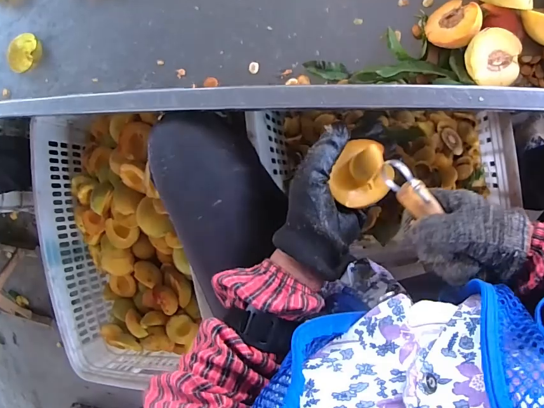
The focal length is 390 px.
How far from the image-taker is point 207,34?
42.1cm

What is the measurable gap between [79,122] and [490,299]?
816 millimetres

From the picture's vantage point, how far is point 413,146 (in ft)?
1.88

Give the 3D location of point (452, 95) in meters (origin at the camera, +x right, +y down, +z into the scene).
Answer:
(0.160, -0.095, 0.312)

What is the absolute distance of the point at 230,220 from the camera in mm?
398

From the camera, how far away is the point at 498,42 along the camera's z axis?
29.6 centimetres

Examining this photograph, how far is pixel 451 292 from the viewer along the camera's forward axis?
330 mm

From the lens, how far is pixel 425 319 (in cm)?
27.3

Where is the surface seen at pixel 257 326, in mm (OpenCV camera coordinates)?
(-17, 109, 340)

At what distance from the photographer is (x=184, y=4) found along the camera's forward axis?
425 millimetres

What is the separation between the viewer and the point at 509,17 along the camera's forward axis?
306 millimetres

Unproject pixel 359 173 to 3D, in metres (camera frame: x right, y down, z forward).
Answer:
(0.082, -0.028, 0.359)

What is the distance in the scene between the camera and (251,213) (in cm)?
43.5

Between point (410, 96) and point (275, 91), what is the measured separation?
12.3 cm
